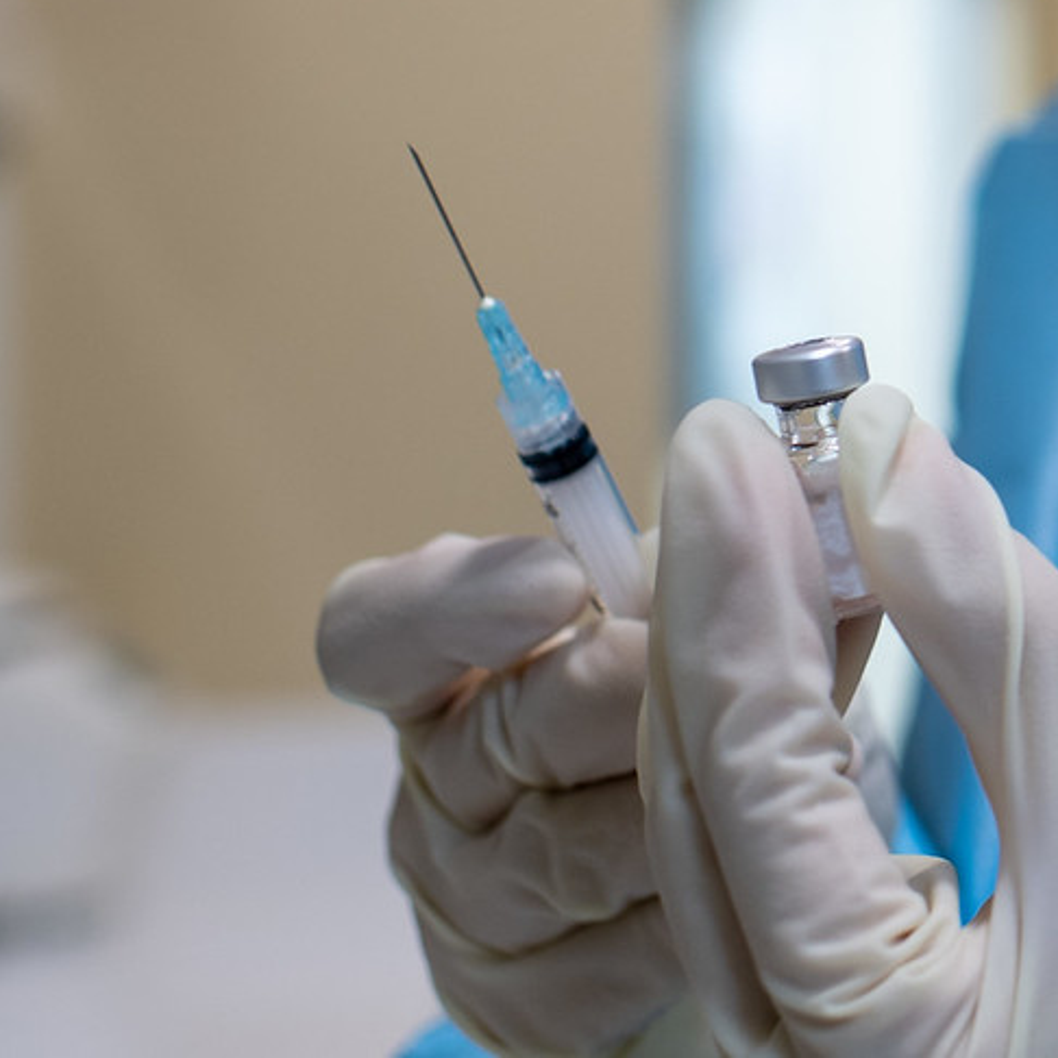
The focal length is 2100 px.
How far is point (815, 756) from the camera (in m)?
0.232
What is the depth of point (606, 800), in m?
0.281
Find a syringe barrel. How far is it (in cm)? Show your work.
Location: (599, 534)
Edge pixels: (571, 473), (638, 617)
Apparent span = sqrt((638 - 571)^2 + (617 - 473)^2) = 159 px
True span: about 2.1 cm
Distance from the camera = focal length * true span / apparent span = 2100 * 2.1 / 159 = 27.7 cm
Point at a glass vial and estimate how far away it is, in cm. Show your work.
Location: (817, 447)
Edge pixels: (802, 342), (847, 617)
Apparent span = sqrt((847 - 802)^2 + (617 - 342)^2) = 279 px
True span: about 3.2 cm
Distance from the camera = focal length * true span / apparent span = 2100 * 3.2 / 279 = 24.1 cm
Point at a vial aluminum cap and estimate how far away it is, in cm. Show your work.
Location: (810, 371)
Edge pixels: (756, 382), (867, 362)
Apparent span = sqrt((867 - 756)^2 + (382 - 362)^2) = 113 px
True span: about 1.2 cm
Distance from the camera = focal length * true span / apparent span = 2100 * 1.2 / 113 = 22.3 cm
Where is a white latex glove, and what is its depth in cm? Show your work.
Location: (510, 789)
Edge pixels: (445, 536), (584, 1050)
Apparent span = sqrt((584 - 445)^2 + (1050 - 536)^2) = 532 px
True span: about 7.1 cm
Distance from the camera = focal length * true span / apparent span = 2100 * 7.1 / 532 = 28.0 cm
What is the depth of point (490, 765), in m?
0.284
